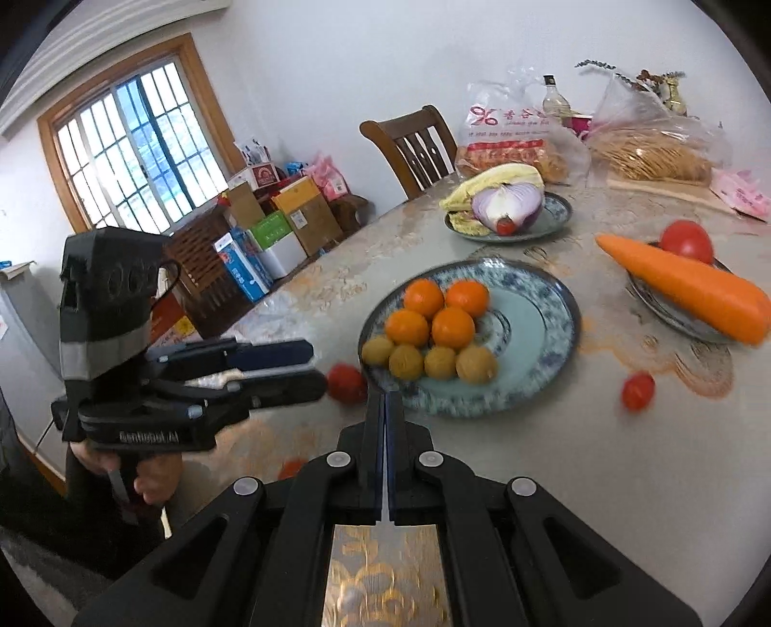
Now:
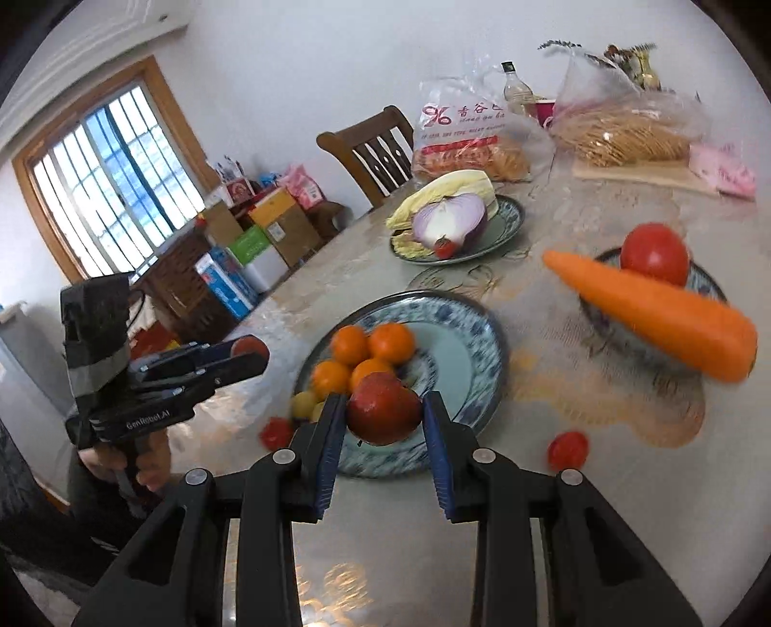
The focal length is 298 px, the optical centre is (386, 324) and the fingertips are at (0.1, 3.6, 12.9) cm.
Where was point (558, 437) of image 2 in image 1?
[630, 380]
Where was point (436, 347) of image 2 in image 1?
[506, 306]
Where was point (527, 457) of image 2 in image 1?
[601, 399]
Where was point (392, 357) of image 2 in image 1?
[470, 309]
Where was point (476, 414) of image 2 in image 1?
[557, 360]
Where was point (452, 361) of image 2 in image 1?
[524, 317]
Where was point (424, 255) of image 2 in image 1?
[481, 234]
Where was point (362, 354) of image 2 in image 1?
[439, 306]
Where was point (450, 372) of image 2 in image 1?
[523, 327]
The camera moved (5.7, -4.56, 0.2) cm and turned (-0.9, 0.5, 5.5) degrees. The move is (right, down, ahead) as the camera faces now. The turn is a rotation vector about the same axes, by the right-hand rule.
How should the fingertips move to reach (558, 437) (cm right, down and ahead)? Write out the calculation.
In image 1: (630, 380)
Lens distortion: too large to triangulate
Estimated depth: about 13.3 cm
Right of the camera: about 9.4 cm
Down from the camera: about 6.2 cm
Offset = (right, down, depth) - fingertips = (9.4, 6.2, 13.3) - (0.1, 3.6, 12.9) = (9.3, 2.6, 0.4) cm
Between the fingers? no
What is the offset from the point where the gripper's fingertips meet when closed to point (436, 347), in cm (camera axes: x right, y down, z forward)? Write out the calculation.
In image 1: (506, 306)
Lens distortion: too large to triangulate
Estimated depth: about 23.5 cm
Right of the camera = (x - centre x) * depth / focal length = (436 - 386) * 23.5 / 298 = 3.9 cm
Down from the camera = (y - centre y) * depth / focal length = (347 - 324) * 23.5 / 298 = 1.8 cm
Offset = (right, down, depth) - fingertips = (3.9, 1.8, 23.5) - (0.1, 3.6, 12.9) = (3.8, -1.8, 10.6) cm
Between the fingers? no
